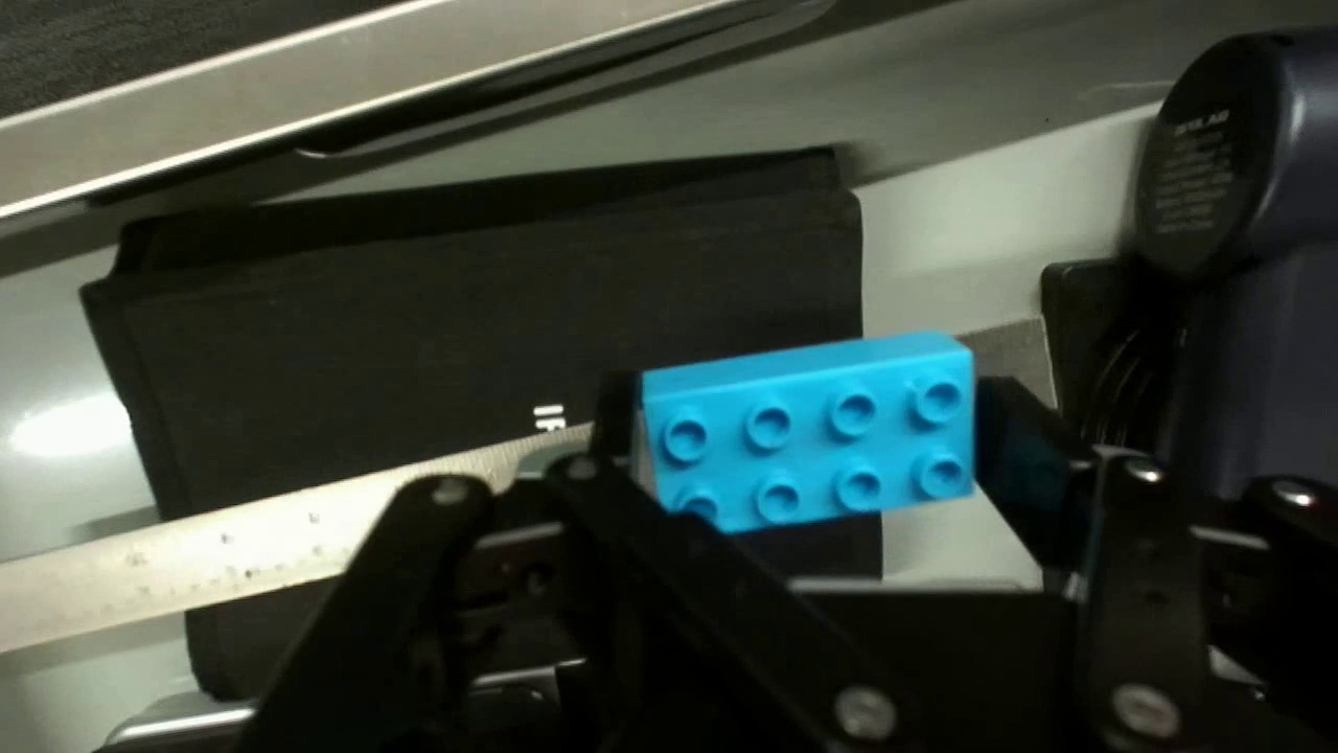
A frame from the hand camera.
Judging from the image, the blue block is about 6.8 cm long.
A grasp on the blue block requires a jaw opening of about 3.7 cm.
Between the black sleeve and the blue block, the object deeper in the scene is the black sleeve.
